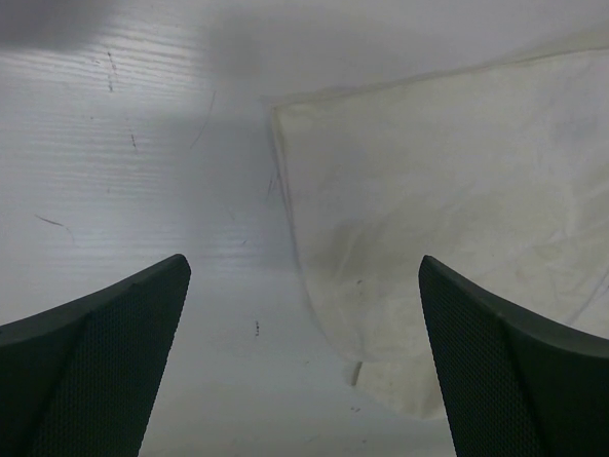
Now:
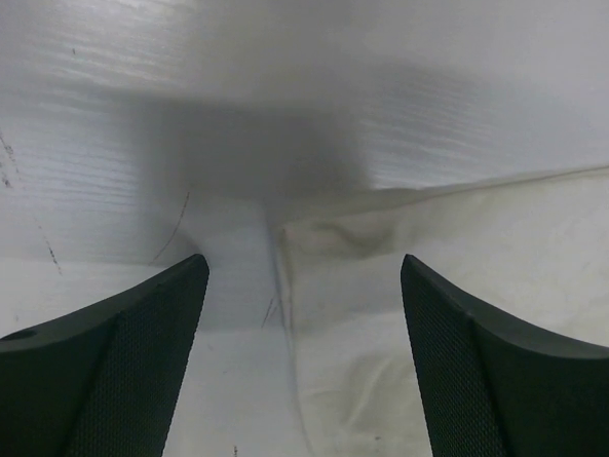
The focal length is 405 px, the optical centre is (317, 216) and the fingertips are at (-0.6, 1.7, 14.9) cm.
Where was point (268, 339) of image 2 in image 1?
[273, 209]
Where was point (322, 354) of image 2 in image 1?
[313, 222]
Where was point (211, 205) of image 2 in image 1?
[228, 102]
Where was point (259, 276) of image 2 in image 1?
[263, 156]
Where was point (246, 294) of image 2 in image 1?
[255, 170]
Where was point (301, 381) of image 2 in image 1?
[300, 248]
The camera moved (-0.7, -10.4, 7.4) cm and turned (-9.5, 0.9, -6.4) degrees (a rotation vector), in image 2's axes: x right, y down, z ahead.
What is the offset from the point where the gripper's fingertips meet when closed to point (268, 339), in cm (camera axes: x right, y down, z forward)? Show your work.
Same point in image 1: (273, 209)
Lens distortion: small
Without the rotation = (273, 209) rotated by (9.5, -0.9, 6.4) degrees = (271, 136)
Disparity in y = 136 - 339 = -203 px
Pixels from centre = 136 - 216 = -80 px
Depth = (focal length × move down - pixels from centre × move ahead) / disparity = (405 × (-10.4) - (-80) × 7.4) / (-203) = (-4212 - (-592)) / (-203) = -3620 / (-203) = 17.8 cm
Right of the camera = (x - centre x) × depth / focal length = (268 - 317) × 17.8 / 405 = -2.2 cm
Down from the camera = (y - centre y) × depth / focal length = (339 - 216) × 17.8 / 405 = 5.4 cm
From the fingertips = (right, down, depth) - fingertips = (-2.2, 5.4, 17.8) - (-0.6, 1.7, 14.9) = (-1.6, 3.7, 2.9) cm
Between the fingers? no
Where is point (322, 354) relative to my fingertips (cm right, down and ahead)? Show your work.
Same point in image 1: (313, 222)
Lens distortion: small
Without the rotation = (313, 222) rotated by (9.5, -0.9, 6.4) degrees = (310, 154)
Disparity in y = 154 - 354 = -200 px
Pixels from centre = 154 - 216 = -62 px
Depth = (focal length × move down - pixels from centre × move ahead) / disparity = (405 × (-10.4) - (-62) × 7.4) / (-200) = (-4212 - (-458.8)) / (-200) = -3753.2 / (-200) = 18.8 cm
Right of the camera = (x - centre x) × depth / focal length = (322 - 317) × 18.8 / 405 = 0.2 cm
Down from the camera = (y - centre y) × depth / focal length = (354 - 216) × 18.8 / 405 = 6.4 cm
From the fingertips = (right, down, depth) - fingertips = (0.2, 6.4, 18.8) - (-0.6, 1.7, 14.9) = (0.8, 4.7, 3.9) cm
Between the fingers? no
